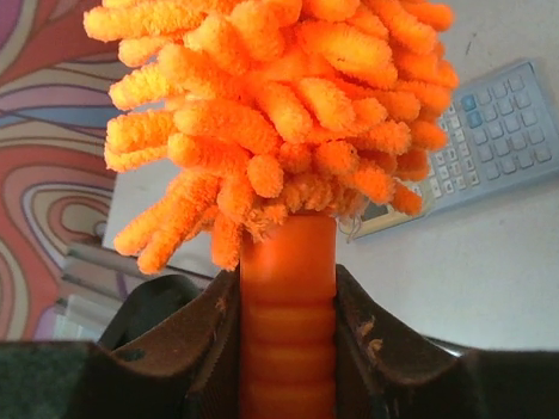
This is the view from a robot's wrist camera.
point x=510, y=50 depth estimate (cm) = 33
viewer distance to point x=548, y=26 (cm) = 32
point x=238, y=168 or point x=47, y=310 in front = point x=238, y=168
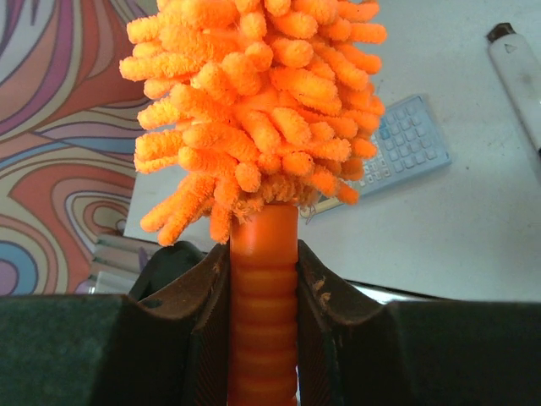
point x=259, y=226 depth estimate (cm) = 11
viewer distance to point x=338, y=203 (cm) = 36
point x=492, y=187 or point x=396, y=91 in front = point x=492, y=187
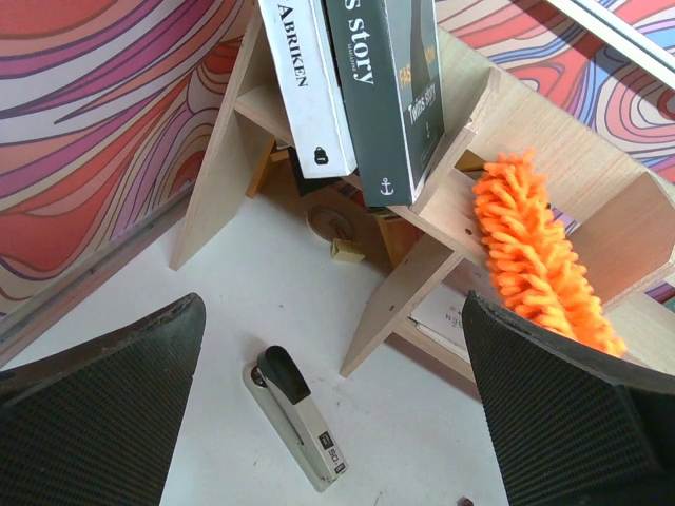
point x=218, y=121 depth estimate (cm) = 38
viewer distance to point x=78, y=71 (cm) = 34
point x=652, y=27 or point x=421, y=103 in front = point x=421, y=103
